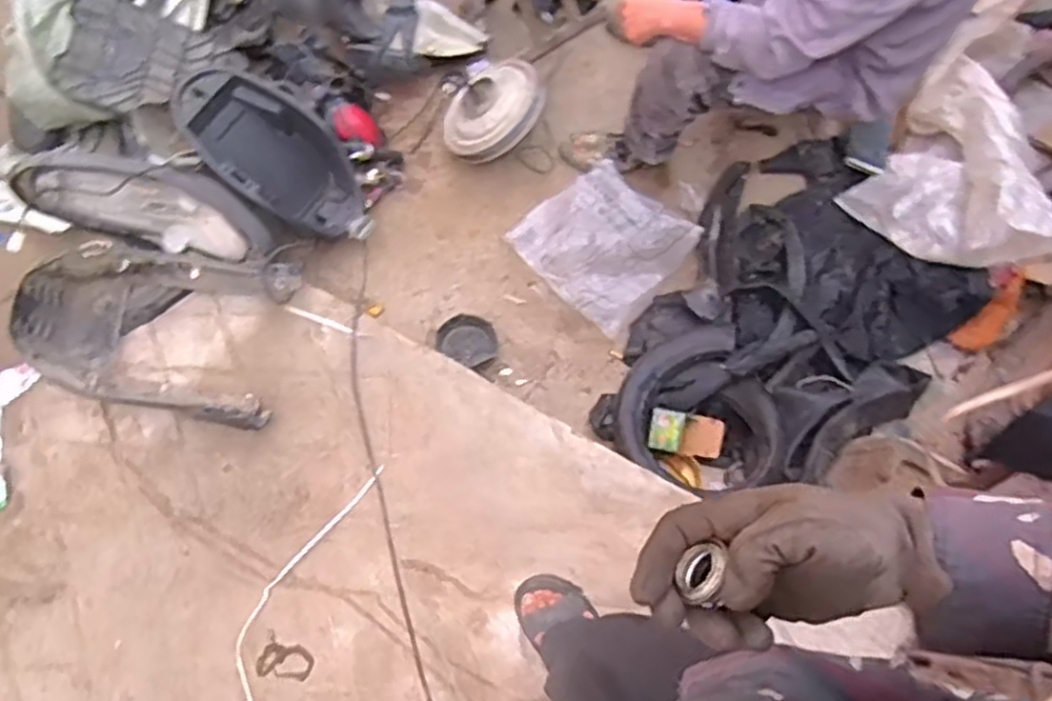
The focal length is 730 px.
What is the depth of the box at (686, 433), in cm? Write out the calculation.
Opposite edges: (649, 428), (723, 442)
Real size: about 16.5 cm
Size in pixels = sqrt((723 - 649)^2 + (442 - 428)^2) = 75 px
Depth = focal length * real size / size in pixels = 730 * 16.5 / 75 = 160.6 cm
